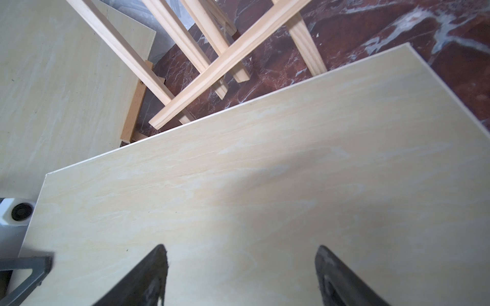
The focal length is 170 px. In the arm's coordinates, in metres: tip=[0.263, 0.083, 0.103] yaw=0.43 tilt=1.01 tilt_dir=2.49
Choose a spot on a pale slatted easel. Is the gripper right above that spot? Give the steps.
Pale slatted easel: pixel (283, 13)
Going straight down, the gripper lands at: (286, 244)
Gap right in the picture ≈ 0.038 m
Gap up in the picture ≈ 0.166 m
Picture right, in the arm's axes = (cos(yaw), sin(yaw)) = (cos(0.43), sin(0.43)) = (0.909, 0.417)
Picture up, in the arm's axes = (-sin(yaw), cos(yaw)) = (-0.417, 0.909)
Move = gap right * picture right + gap up * picture up = 0.038 * (0.909, 0.417) + 0.166 * (-0.417, 0.909) = (-0.035, 0.167) m
Target = tip + move = (0.263, 0.083) + (-0.035, 0.167) = (0.228, 0.250) m
Distance to move = sqrt((-0.035)^2 + 0.167^2) = 0.171 m
Lined up (within 0.02 m)? 0.171 >= 0.02, so no
